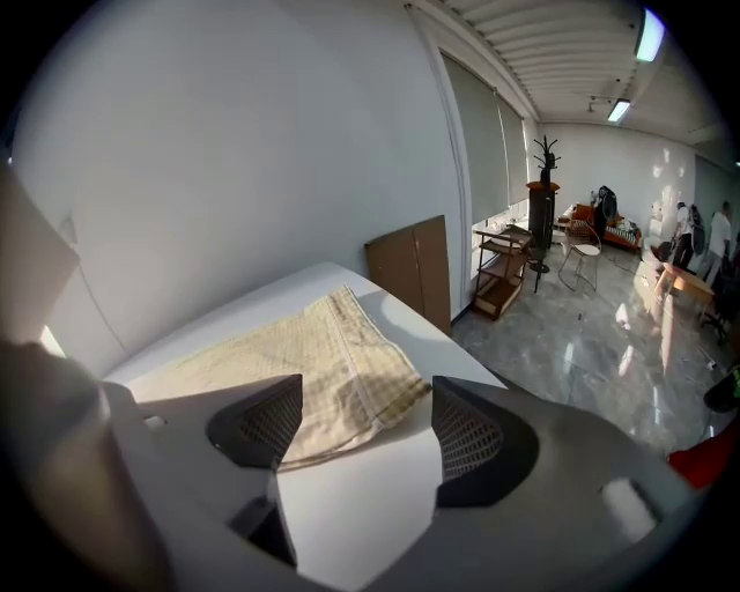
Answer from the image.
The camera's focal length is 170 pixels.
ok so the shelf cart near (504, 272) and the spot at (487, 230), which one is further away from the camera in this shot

The spot at (487, 230)

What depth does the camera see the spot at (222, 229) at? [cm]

43.5 centimetres

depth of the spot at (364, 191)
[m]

0.661 metres

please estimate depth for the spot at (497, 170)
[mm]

1604 millimetres

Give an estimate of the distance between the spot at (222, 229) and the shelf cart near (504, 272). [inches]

70.2 inches

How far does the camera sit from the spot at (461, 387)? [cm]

6.5 centimetres

